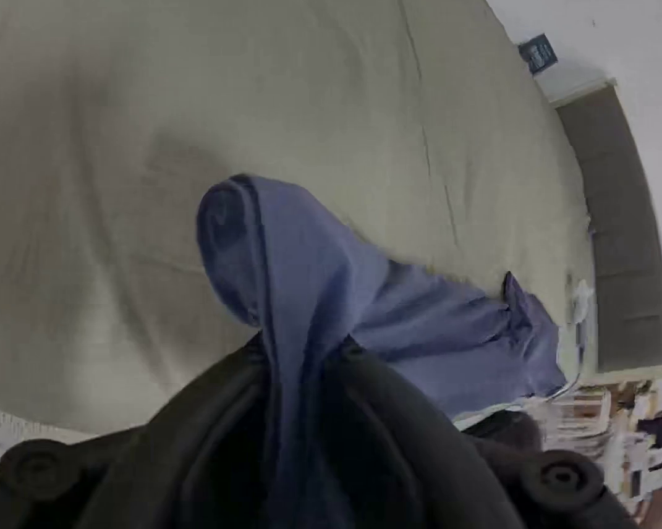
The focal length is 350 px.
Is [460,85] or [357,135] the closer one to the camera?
[357,135]

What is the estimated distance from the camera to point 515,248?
0.521m

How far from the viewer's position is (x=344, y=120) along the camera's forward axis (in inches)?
10.60

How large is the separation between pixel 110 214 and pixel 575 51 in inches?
63.91

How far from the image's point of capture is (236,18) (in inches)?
7.95

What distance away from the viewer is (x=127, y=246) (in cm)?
15.8

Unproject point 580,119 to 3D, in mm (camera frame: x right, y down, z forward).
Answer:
(1062, -538, 1146)

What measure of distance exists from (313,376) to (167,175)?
0.447 feet

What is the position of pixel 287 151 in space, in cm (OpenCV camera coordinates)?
(-3.0, -7.6, 22.8)

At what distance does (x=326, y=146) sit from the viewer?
0.253 meters

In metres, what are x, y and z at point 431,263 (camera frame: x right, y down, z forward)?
(0.098, 0.001, 0.336)

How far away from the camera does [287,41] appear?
0.766 ft

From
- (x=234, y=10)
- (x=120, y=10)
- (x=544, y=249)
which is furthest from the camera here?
(x=544, y=249)

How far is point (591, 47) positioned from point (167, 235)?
162.1 cm

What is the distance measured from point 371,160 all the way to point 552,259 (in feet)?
2.086

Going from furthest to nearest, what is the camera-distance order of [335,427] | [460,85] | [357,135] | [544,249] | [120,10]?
[544,249] > [460,85] > [357,135] > [120,10] > [335,427]

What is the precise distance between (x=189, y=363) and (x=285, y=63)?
0.710 ft

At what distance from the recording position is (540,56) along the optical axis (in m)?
1.083

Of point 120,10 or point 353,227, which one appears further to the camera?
point 353,227

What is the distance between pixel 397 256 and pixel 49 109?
0.274m

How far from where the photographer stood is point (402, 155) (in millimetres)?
320

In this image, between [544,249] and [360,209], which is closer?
[360,209]

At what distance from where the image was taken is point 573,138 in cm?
115.8
